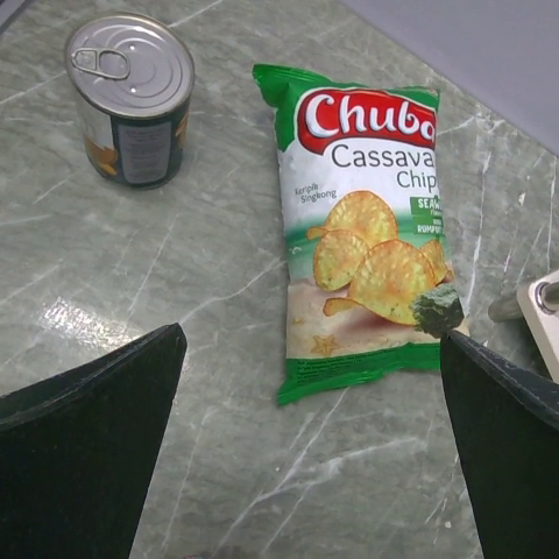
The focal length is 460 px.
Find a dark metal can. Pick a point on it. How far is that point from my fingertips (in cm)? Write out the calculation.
Where the fingertips would meet: at (309, 336), depth ≈ 14.9 cm
Dark metal can: at (132, 70), depth ≈ 28.0 cm
Ahead = object depth − fingertip depth = 28.0 − 14.9 = 13.1 cm
Right of the fingertips ≈ -11.6 cm
Down from the fingertips ≈ -14.9 cm
Straight-line distance = √(ahead² + right² + down²) = √(13.1² + (-11.6)² + (-14.9)²) = 23.0 cm
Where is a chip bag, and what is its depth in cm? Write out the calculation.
Position in the image: (372, 294)
Opposite edges: (349, 84), (372, 379)
Span in pixels = √((372 − 349)² + (379 − 84)²) = 296 px
True span ≈ 24.2 cm
Depth = focal length × true span / span in pixels = 460 × 24.2 / 296 = 37.6 cm
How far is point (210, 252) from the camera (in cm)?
38.0
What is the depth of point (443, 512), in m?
0.400
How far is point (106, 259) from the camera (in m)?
0.349
